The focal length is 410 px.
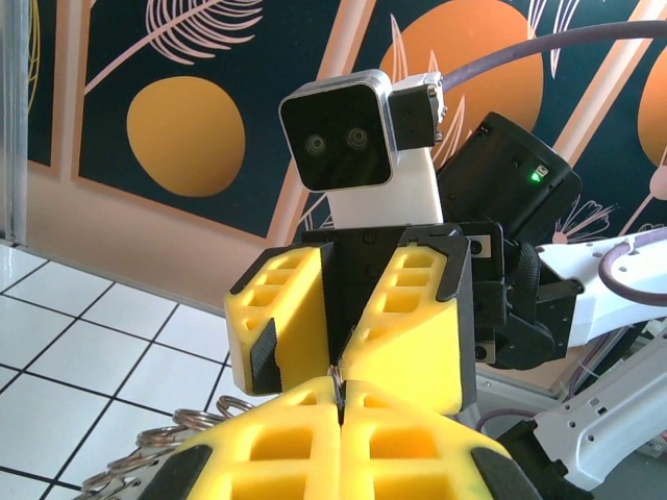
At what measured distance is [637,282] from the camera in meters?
0.271

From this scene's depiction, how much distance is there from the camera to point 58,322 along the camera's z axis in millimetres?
521

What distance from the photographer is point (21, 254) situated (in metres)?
0.602

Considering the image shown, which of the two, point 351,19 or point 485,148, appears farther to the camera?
point 351,19

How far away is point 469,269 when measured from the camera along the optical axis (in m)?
0.139

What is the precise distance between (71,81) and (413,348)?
66.8 centimetres

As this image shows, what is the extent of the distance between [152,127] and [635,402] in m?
0.667

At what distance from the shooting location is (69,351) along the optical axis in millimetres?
490

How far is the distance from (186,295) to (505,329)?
59.5 centimetres

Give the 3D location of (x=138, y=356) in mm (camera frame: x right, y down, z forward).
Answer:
(-245, 132, 520)

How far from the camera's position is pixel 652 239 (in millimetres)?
298

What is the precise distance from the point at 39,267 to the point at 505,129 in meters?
0.643

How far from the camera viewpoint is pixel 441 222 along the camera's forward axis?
0.595 ft

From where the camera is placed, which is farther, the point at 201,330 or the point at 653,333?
the point at 653,333

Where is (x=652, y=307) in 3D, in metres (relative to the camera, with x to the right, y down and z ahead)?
(0.223, 0.038, 0.283)

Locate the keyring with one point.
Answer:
[188,427]

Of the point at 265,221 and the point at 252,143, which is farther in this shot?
the point at 265,221

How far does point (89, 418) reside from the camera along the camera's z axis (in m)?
0.429
